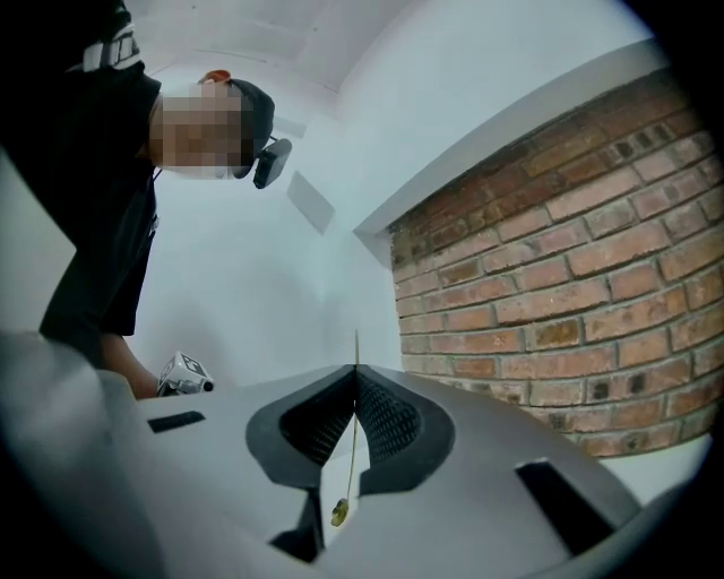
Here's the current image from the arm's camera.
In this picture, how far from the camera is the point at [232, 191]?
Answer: 20.9 inches.
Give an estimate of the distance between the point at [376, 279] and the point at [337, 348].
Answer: 10.1 inches.
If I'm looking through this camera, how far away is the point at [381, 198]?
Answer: 17.7 inches.
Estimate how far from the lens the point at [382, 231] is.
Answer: 24.9 inches.
